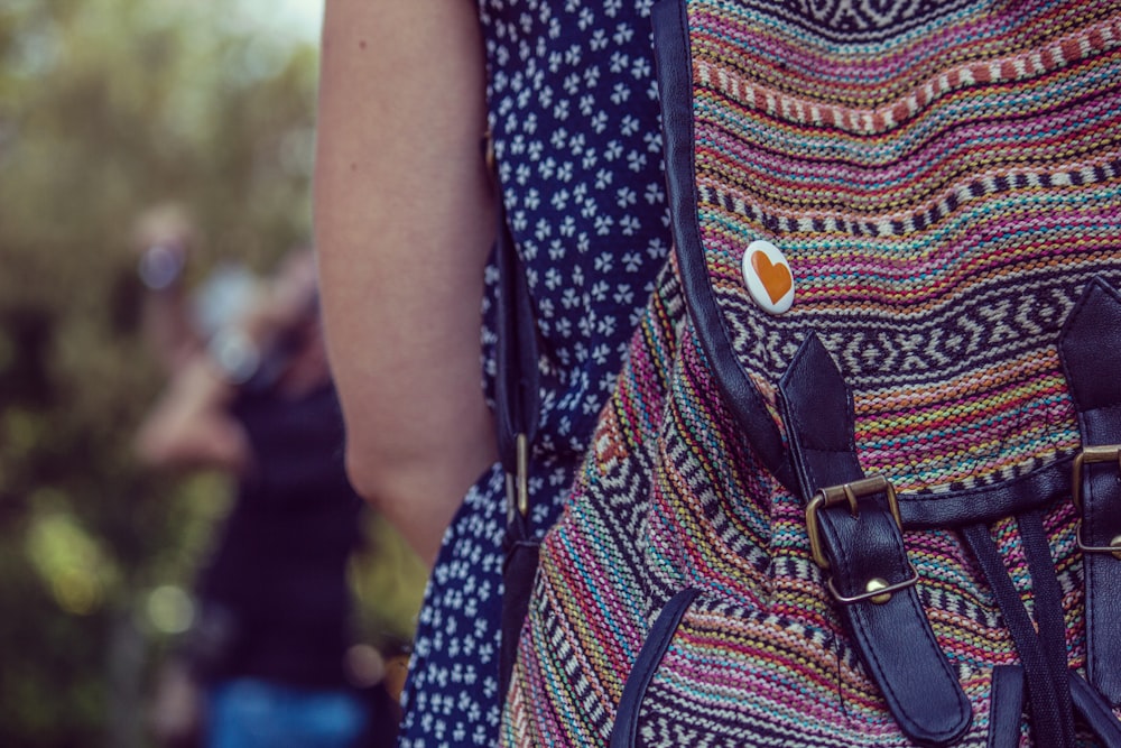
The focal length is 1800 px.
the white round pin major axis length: 2.6 centimeters.
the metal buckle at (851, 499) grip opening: 3.1 centimeters.
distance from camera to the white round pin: 59.8 centimeters.
